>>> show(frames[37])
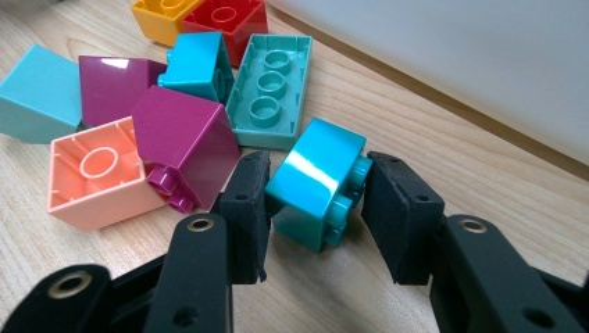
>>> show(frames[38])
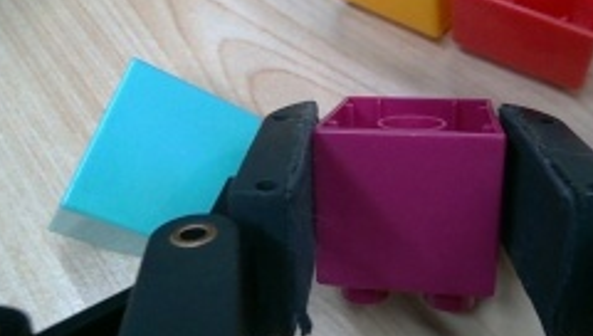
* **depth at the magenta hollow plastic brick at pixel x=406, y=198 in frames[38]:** 3.2 inches
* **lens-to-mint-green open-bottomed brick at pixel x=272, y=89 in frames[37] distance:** 5.3 inches
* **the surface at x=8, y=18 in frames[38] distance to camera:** 6.8 inches
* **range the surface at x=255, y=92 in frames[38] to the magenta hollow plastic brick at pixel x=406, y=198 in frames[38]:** 2.6 inches
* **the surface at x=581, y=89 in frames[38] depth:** 4.4 inches
